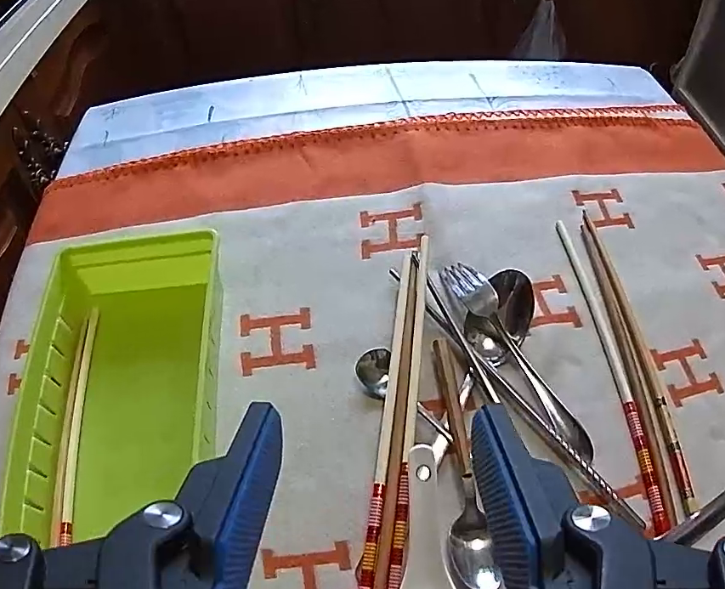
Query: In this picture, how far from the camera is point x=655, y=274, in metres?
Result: about 0.346 m
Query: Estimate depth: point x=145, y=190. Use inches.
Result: about 16.0 in
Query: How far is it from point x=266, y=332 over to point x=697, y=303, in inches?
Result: about 12.1 in
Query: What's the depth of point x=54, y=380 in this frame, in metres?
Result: about 0.284 m
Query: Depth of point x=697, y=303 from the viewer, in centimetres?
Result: about 32.9 cm
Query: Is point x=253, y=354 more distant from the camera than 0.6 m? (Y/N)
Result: N
